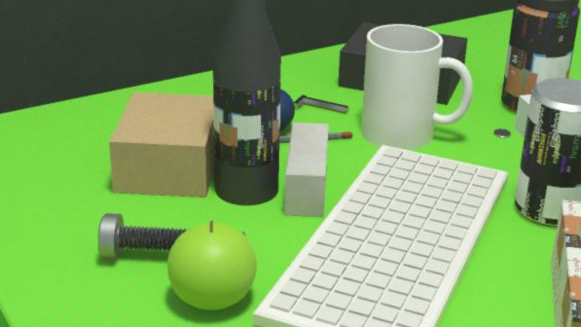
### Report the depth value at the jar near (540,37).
It's about 102.1 cm away.

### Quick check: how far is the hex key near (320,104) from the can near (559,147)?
Estimated: 31.8 cm.

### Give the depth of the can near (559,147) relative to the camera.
About 83.1 cm.

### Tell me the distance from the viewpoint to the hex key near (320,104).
That's 107.4 cm.

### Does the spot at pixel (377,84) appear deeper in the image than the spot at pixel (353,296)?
Yep.

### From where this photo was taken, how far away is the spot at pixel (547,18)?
It's roughly 101.0 cm from the lens.

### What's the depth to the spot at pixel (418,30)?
Somewhere near 100.5 cm.

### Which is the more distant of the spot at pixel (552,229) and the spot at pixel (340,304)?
The spot at pixel (552,229), by depth.

